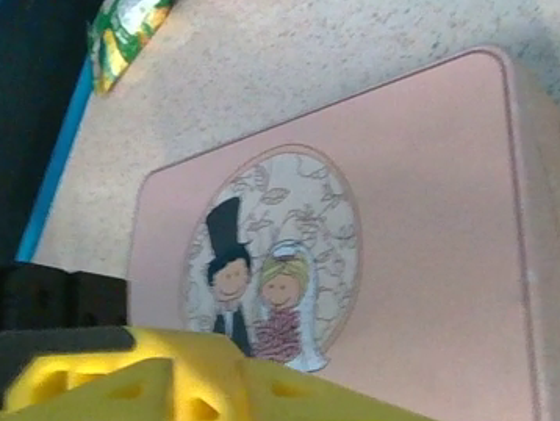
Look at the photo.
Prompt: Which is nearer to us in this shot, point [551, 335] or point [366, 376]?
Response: point [551, 335]

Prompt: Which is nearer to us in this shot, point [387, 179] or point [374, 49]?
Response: point [387, 179]

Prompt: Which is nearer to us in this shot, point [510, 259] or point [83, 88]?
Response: point [510, 259]

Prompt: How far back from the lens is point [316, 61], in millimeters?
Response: 444 mm

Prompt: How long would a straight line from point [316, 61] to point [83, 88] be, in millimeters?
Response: 406 mm

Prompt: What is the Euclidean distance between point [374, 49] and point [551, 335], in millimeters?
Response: 248 mm

